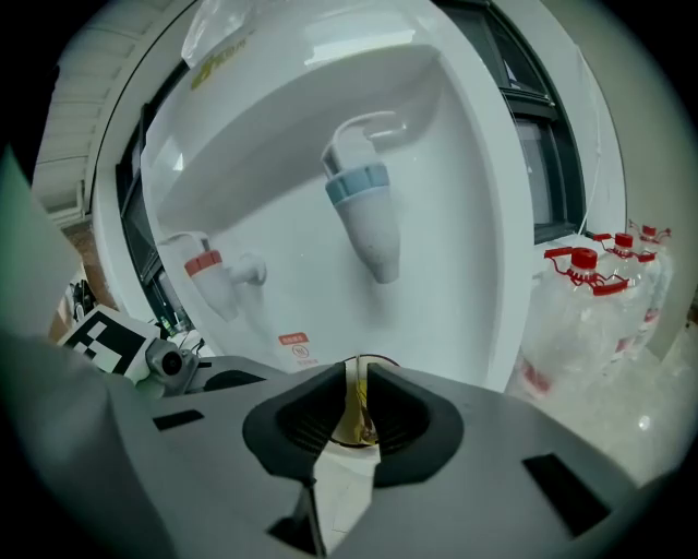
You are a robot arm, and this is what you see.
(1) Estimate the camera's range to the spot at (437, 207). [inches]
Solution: It's about 3.7 in away.
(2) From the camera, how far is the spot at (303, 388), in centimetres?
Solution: Its depth is about 6.8 cm.
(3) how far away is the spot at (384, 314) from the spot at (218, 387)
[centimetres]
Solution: That's roughly 16.0 cm.
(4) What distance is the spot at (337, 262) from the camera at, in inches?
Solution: Roughly 4.7 in.
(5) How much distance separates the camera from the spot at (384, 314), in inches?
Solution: Approximately 5.0 in.
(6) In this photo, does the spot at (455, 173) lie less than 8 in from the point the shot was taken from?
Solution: yes
